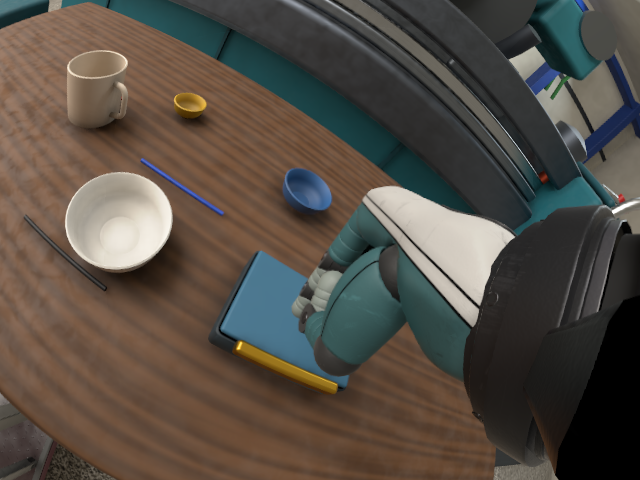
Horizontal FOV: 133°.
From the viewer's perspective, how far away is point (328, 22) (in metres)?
0.746

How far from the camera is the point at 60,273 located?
227 mm

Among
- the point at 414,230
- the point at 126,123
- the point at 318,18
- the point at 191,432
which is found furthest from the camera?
the point at 318,18

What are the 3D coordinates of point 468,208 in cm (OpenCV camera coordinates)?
(73.6, -15.6, 122.2)

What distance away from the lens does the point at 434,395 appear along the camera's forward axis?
1.493 feet

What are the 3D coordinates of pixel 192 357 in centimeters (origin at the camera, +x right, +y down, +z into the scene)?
(-15.2, 14.0, 28.3)

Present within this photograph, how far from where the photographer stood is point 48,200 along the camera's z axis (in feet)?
0.814

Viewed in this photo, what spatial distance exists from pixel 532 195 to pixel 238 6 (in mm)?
1531

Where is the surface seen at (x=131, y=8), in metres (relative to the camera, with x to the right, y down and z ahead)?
(-0.955, -1.172, 0.798)

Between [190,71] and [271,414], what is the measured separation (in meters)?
0.766

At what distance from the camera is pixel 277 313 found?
315 millimetres

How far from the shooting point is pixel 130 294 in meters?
0.275

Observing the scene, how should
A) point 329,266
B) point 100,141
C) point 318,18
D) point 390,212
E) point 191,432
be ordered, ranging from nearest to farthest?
point 390,212 < point 329,266 < point 191,432 < point 100,141 < point 318,18

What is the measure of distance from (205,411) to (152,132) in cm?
45.9

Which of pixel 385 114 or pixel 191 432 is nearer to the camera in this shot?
pixel 191 432

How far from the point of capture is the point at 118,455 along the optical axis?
169mm

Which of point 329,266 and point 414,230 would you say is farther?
point 329,266

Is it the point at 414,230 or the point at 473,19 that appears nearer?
the point at 414,230

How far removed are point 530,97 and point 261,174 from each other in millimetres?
1031

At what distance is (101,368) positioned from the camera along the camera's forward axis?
8.33 inches

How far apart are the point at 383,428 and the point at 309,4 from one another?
1274 millimetres

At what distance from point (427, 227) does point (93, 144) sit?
504 millimetres

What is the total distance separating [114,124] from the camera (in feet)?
1.213
